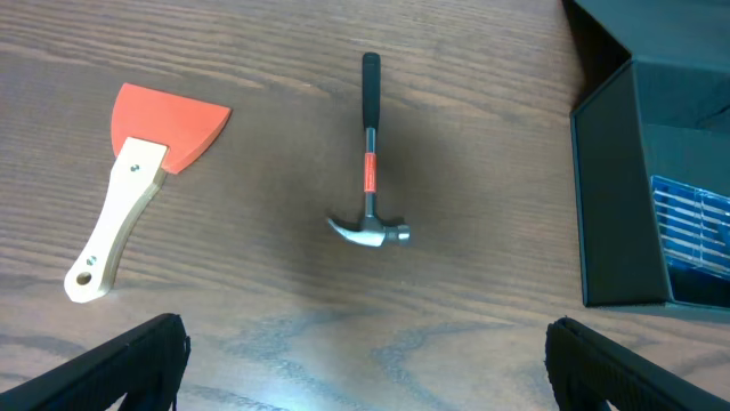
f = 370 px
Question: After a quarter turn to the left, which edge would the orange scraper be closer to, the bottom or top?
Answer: bottom

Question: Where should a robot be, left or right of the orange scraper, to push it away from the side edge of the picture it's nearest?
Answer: left

